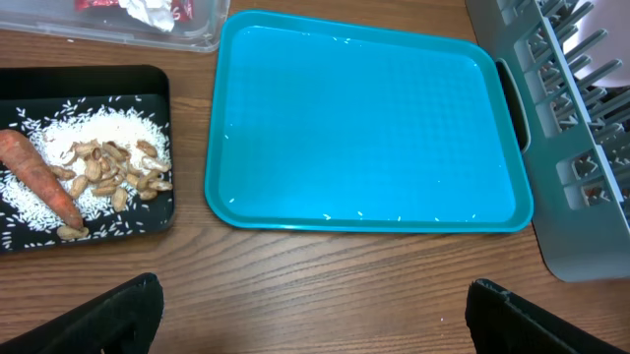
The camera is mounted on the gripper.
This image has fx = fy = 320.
[request] alignment move for the black tray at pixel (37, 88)?
[reply] Left 29.6 centimetres / up 0.9 centimetres
[request] How far is the dish rack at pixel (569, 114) from where the fingertips are?
[reply] Roughly 44.0 centimetres
[request] For the hand to aim right at the white tissue, up or down according to its camera?
[reply] Up
[request] how far do I still have to push forward to be even with the black tray
[reply] Roughly 27.2 centimetres
[request] What depth would a depth sensor at the camera report for the white tissue?
[reply] Roughly 38.2 centimetres
[request] From the jaws, how far left or right is the white tissue?
[reply] Left 20.6 centimetres
